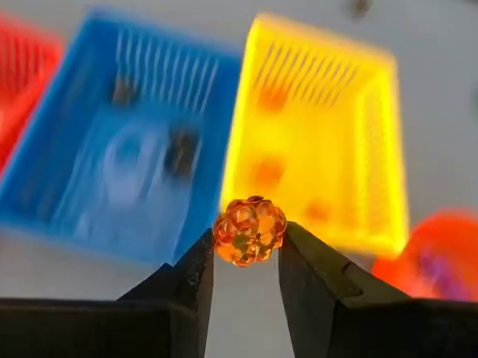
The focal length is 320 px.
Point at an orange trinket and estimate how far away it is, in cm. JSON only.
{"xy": [250, 231], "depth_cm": 10.0}
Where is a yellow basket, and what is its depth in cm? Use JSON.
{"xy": [319, 149], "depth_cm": 26.8}
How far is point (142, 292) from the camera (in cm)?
6.2
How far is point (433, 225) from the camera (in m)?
0.229
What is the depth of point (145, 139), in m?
0.245
